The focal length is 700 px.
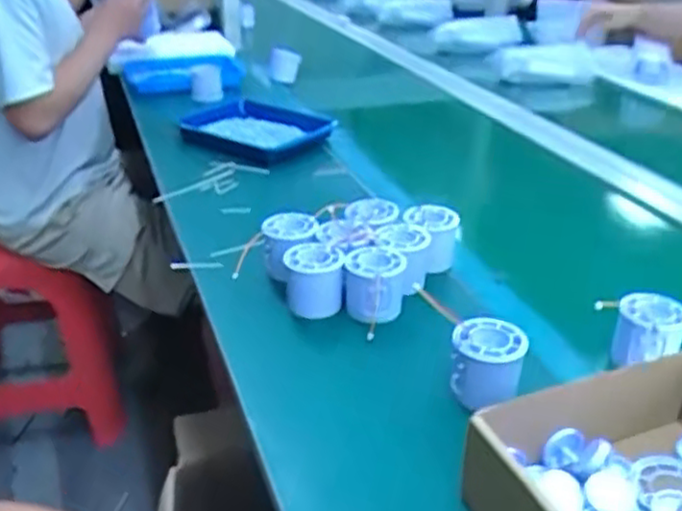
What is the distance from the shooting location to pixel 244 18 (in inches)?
66.34

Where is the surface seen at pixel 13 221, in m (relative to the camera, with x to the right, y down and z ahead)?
(-0.548, -0.057, 1.181)

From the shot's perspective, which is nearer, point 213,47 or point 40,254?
point 40,254

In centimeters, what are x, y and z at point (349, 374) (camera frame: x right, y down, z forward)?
(0.7, 10.1, 59.9)

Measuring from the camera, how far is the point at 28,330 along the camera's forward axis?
1.654 metres

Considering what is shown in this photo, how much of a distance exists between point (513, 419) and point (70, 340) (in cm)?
109.4

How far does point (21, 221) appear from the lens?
118.1 centimetres

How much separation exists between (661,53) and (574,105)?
175 millimetres

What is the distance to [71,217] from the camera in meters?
1.194

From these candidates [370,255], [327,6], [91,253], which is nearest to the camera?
[370,255]

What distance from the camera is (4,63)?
1.011 metres

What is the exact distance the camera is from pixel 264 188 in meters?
0.876

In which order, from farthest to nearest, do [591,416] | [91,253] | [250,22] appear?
[250,22] > [91,253] > [591,416]

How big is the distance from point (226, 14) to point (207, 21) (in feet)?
0.148

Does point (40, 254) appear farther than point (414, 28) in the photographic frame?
No

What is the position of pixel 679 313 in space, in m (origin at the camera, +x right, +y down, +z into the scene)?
(0.275, 0.047, 0.571)

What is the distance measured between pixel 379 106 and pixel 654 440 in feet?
3.394

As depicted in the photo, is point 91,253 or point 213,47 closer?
point 91,253

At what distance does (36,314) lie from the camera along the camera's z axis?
167.6 cm

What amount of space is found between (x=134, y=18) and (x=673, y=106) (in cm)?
96.7

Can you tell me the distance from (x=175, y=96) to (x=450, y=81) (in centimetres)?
52.2

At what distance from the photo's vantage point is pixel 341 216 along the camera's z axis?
71.9cm

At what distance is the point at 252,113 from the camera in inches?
43.75
